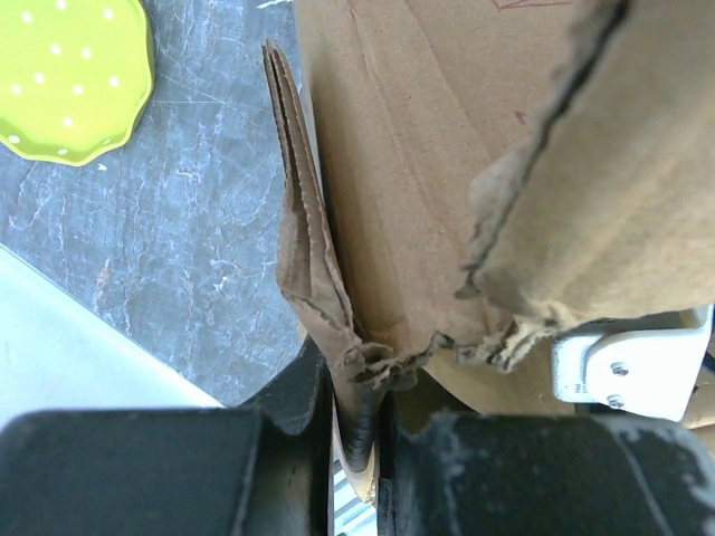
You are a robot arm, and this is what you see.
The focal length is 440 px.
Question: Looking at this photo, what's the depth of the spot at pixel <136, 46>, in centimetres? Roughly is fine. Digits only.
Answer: 34

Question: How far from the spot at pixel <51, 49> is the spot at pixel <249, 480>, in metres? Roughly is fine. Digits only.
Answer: 0.44

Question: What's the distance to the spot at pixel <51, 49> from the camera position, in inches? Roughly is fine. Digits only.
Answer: 14

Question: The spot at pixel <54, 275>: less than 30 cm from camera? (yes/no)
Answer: No

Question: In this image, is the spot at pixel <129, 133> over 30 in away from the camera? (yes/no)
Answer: No

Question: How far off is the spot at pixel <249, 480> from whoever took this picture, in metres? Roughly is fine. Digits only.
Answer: 0.03

